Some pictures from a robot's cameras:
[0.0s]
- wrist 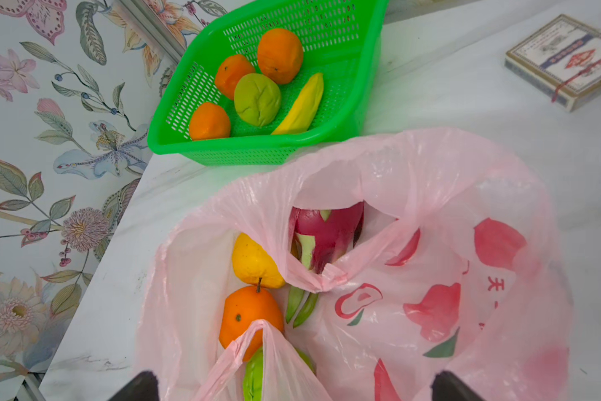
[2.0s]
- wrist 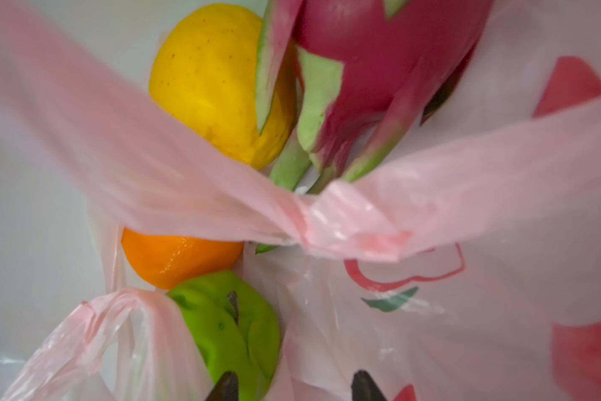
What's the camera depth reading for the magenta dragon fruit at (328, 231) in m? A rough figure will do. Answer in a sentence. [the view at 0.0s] The magenta dragon fruit at (328, 231) is at a depth of 0.28 m.
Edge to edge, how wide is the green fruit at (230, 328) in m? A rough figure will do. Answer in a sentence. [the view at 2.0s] The physical width of the green fruit at (230, 328) comes out to 0.05 m.
